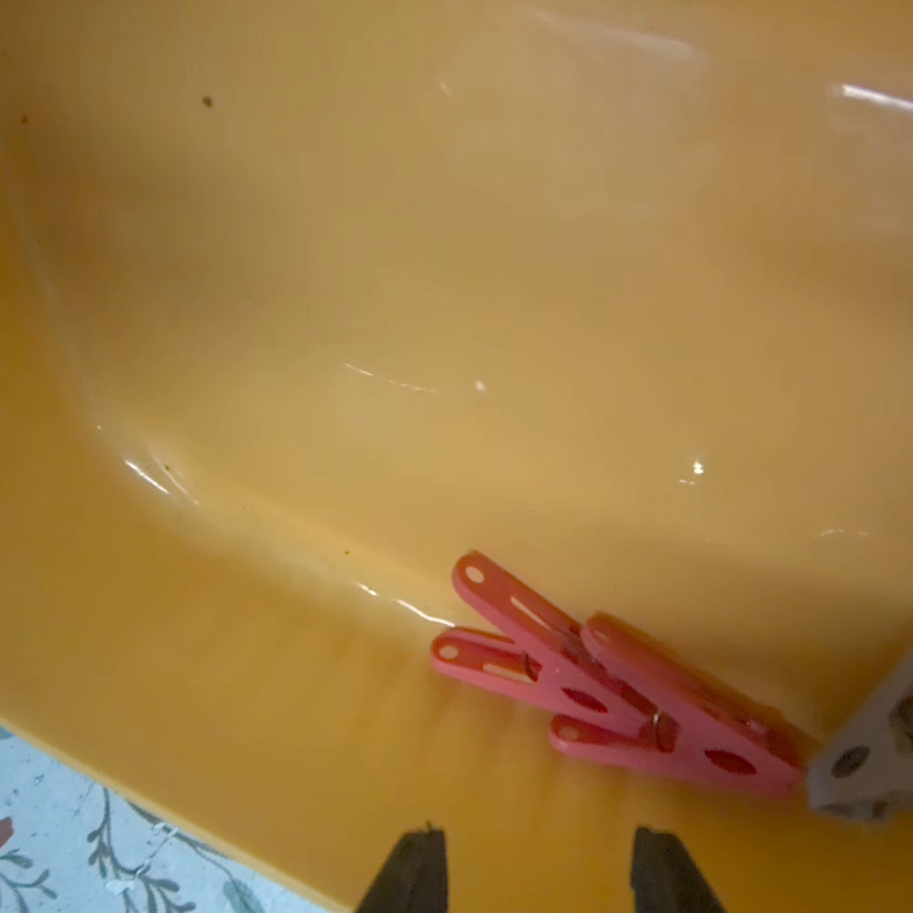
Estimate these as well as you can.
To be in the horizontal centre of the wrist-camera image, the grey plastic clothespin near column 887, row 766 would need to be nudged to the left.
To avoid the red clothespin near column 639, row 711, the gripper should sidestep left.
